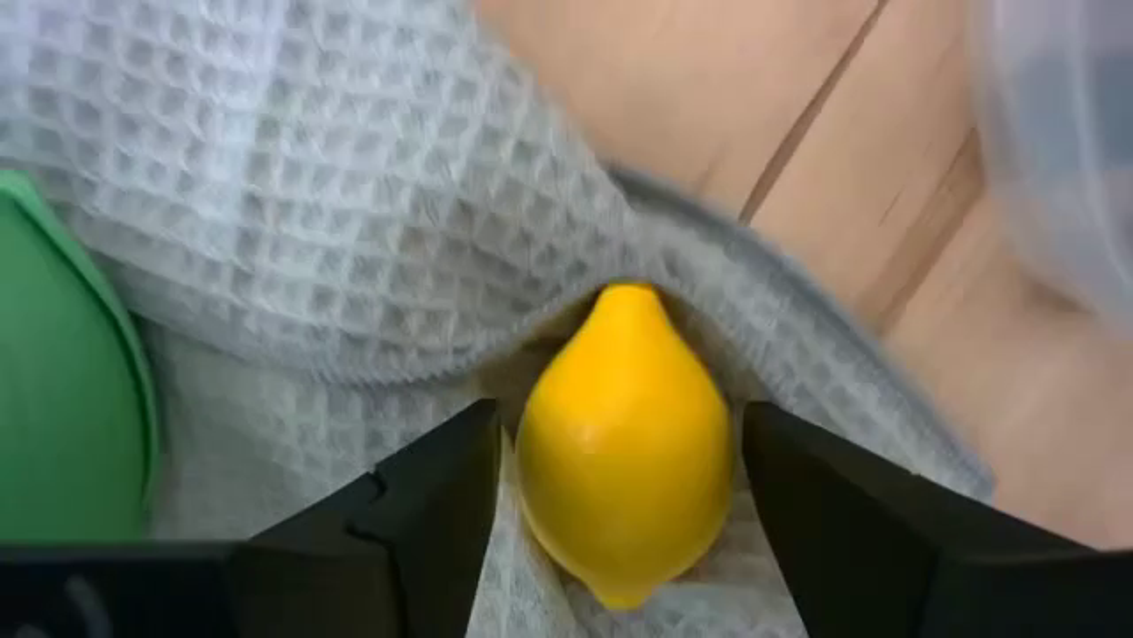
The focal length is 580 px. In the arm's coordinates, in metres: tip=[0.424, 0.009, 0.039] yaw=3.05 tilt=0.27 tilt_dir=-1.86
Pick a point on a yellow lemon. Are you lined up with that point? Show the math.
Yellow lemon: at (622, 442)
Where the gripper would land: (624, 423)
Gap right in the image ~ -0.001 m
Gap up in the image ~ -0.002 m
Image right, in the arm's axes = (cos(yaw), sin(yaw)) = (cos(3.05), sin(3.05)) = (-0.996, 0.091)
Image up, in the arm's axes = (-sin(yaw), cos(yaw)) = (-0.091, -0.996)
Move = gap right * image right + gap up * image up = -0.001 * (-0.996, 0.091) + (-0.002) * (-0.091, -0.996) = (0.001, 0.002) m
Goal = tip + move = (0.424, 0.009) + (0.001, 0.002) = (0.425, 0.011) m
Distance to move = sqrt(0.001**2 + 0.002**2) = 0.002 m
Lined up (within 0.02 m)? 0.002 < 0.02, so yes
